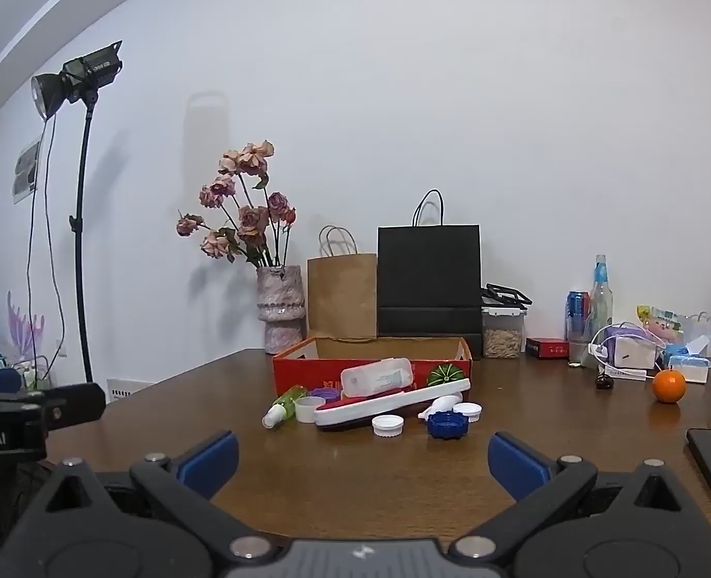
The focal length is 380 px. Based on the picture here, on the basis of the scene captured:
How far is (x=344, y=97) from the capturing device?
3.471 ft

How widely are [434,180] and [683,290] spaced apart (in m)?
0.803

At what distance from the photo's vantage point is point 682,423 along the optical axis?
1.243 ft

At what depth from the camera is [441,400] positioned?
1.682 ft

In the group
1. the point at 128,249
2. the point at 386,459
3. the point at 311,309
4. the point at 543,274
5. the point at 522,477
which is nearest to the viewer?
the point at 522,477

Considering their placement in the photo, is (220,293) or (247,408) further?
(220,293)

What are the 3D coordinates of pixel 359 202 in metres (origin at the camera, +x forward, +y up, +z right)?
(1.058, 0.243, 0.010)

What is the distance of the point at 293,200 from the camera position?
3.640 feet

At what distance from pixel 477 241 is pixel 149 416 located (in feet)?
2.553

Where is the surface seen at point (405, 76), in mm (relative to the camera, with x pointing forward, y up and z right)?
(1009, 636, 140)

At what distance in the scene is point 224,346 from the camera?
1195 millimetres

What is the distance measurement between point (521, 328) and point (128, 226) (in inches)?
55.13

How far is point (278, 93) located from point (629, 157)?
1076mm

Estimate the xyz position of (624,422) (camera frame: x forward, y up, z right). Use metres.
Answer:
(0.421, -0.175, 0.382)

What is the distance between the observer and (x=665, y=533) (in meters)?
0.041

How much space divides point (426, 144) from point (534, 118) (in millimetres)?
319

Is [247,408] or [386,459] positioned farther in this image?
[247,408]

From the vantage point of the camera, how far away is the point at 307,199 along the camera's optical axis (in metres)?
1.098

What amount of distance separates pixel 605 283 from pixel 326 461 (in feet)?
2.766

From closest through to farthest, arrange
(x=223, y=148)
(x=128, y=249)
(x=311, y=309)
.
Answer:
(x=311, y=309)
(x=223, y=148)
(x=128, y=249)

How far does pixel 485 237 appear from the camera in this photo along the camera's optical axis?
0.973m

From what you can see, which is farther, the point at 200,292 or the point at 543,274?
the point at 200,292

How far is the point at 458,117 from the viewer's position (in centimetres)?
97.5
